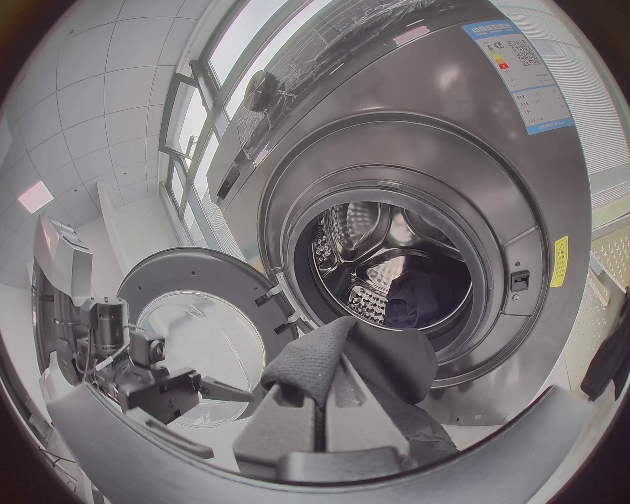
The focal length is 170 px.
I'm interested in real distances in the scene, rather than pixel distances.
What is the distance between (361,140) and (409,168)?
5.6 centimetres

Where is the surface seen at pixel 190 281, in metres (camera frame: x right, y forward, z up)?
(-0.242, 0.284, -0.058)

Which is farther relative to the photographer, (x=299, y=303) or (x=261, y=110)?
(x=299, y=303)

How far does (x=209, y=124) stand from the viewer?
1.372 m

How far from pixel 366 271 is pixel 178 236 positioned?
3.970 m

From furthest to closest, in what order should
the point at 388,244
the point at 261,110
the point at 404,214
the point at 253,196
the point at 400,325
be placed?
the point at 388,244 → the point at 404,214 → the point at 400,325 → the point at 253,196 → the point at 261,110

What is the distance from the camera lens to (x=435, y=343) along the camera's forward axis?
231mm

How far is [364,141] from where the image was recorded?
15.2 cm

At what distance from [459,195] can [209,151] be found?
2331 millimetres

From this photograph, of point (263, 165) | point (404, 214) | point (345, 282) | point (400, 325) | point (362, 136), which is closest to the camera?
point (362, 136)

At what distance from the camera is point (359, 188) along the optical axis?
0.577 ft

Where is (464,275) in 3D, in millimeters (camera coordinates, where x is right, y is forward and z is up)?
(378, 343, -60)

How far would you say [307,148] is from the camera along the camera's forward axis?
0.190 m

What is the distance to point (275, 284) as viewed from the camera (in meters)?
0.382

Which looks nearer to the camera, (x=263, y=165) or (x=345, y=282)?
(x=263, y=165)

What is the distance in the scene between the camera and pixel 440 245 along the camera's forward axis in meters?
0.388

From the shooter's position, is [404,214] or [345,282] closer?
[404,214]

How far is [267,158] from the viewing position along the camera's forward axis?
0.738 feet

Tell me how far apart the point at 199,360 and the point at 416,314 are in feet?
1.539

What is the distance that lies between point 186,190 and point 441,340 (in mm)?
3301

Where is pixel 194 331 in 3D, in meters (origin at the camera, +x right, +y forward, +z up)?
(-0.235, 0.271, -0.157)

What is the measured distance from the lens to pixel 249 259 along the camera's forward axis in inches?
15.96

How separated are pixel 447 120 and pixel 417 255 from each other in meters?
0.397
